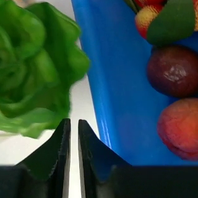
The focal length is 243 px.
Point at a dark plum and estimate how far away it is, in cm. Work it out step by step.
Position in the image: (175, 70)
Edges: (169, 95), (185, 48)
Size in the image = sqrt((185 - 169)^2 + (95 - 48)^2) = 50 px
Physical size: about 5.2 cm
Distance = focal length * physical size / size in the image = 243 * 5.2 / 50 = 25.3 cm
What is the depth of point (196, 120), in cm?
23.1
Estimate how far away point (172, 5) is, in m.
0.201
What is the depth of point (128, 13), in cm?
30.0
